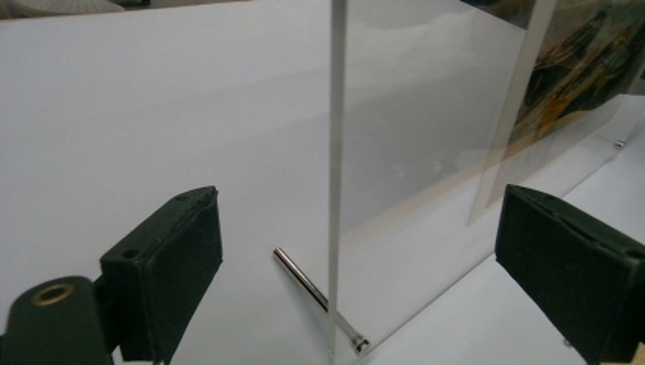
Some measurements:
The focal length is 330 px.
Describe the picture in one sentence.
Two dark gripper fingers are on either side of a clear upright panel, which has a metal rod at its base and stands on a white surface.

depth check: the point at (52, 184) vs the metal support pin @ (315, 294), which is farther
The point at (52, 184)

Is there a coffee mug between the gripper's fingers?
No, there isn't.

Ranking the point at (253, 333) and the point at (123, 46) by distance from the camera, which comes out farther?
The point at (123, 46)

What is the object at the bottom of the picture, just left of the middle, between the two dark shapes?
It is a thin, shiny metal rod.

